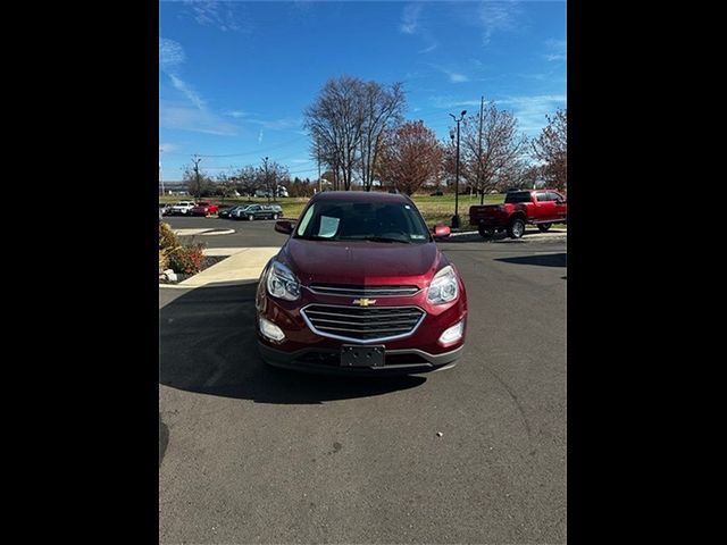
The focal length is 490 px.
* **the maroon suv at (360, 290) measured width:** 1.84 m.
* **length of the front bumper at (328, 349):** 1.83 m.
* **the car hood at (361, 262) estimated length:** 1.51 m.
